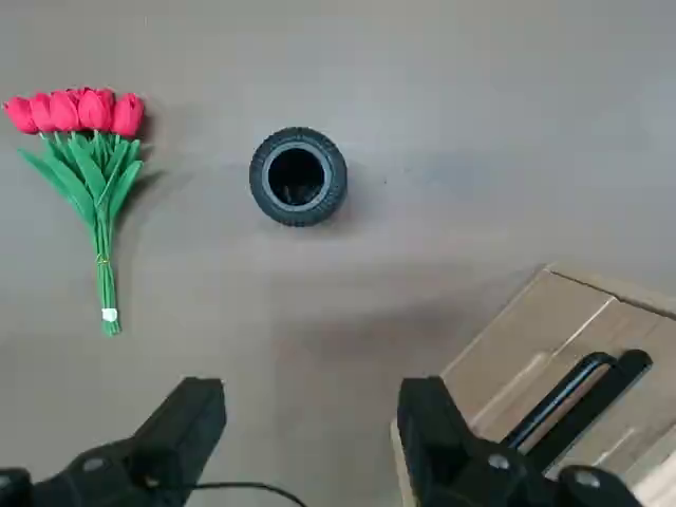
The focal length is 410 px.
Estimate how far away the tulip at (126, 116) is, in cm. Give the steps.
Physical size ≈ 5.3 cm
Opposite edges: (122, 135), (132, 94)
Size in the image = √((132 - 122)² + (135 - 94)²) = 42 px
Depth = focal length · physical size / size in the image = 410 · 5.3 / 42 = 51.7 cm
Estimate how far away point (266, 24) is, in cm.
54.3
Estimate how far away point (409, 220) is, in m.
0.58
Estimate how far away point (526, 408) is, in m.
0.41
